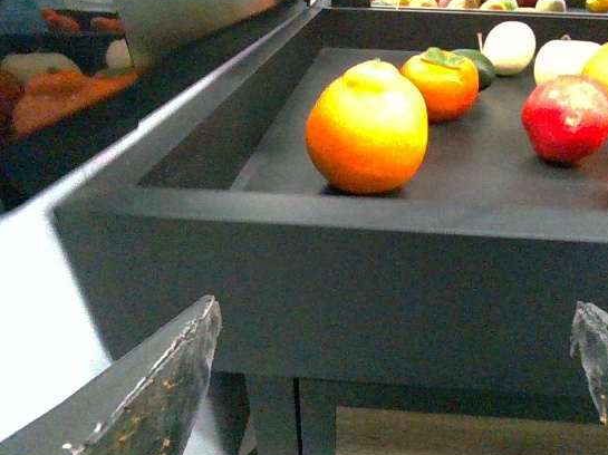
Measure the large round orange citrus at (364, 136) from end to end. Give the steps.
Physical size ≈ 8.8 cm
Edges: (325, 176), (415, 86)
Apparent size = √((415 - 325)² + (176 - 86)²) = 127 px
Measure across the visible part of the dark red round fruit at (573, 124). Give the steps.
Physical size ≈ 7.1 cm
Edges: (551, 79), (589, 155)
Apparent size = √((589 - 551)² + (155 - 79)²) = 85 px
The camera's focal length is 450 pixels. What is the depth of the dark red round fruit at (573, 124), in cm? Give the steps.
Depth = focal length × physical size / apparent size = 450 × 7.1 / 85 = 37.6 cm
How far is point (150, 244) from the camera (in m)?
0.18
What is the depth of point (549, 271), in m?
0.18
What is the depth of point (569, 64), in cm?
51.2
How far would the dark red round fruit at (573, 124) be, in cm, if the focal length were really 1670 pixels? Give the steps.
Depth = focal length × physical size / apparent size = 1670 × 7.1 / 85 = 139.5 cm
